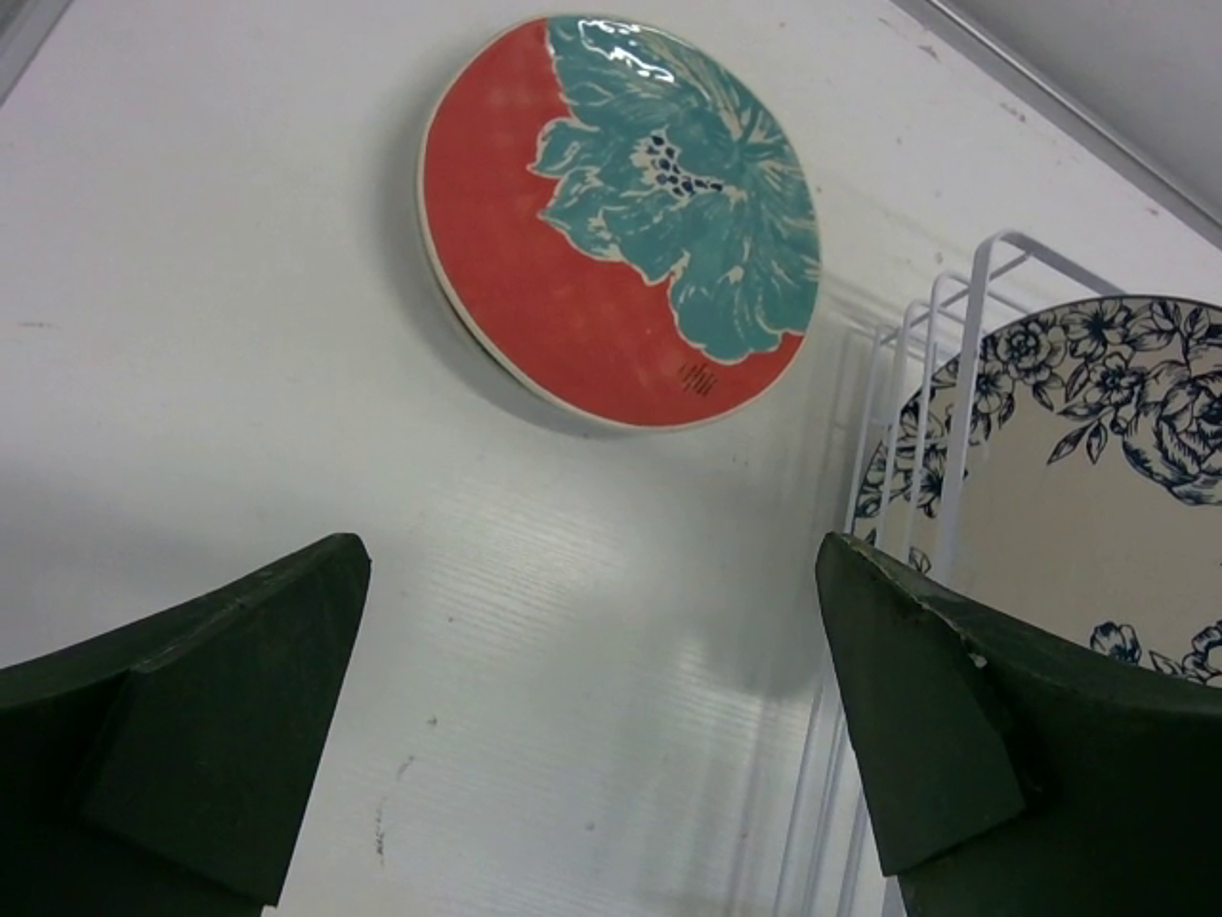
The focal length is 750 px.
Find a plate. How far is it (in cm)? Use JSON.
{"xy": [617, 209], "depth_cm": 37.4}
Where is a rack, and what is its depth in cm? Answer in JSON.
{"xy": [978, 300], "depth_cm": 33.5}
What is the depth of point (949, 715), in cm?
9.1
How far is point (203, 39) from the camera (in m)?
0.337
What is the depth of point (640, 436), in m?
0.390
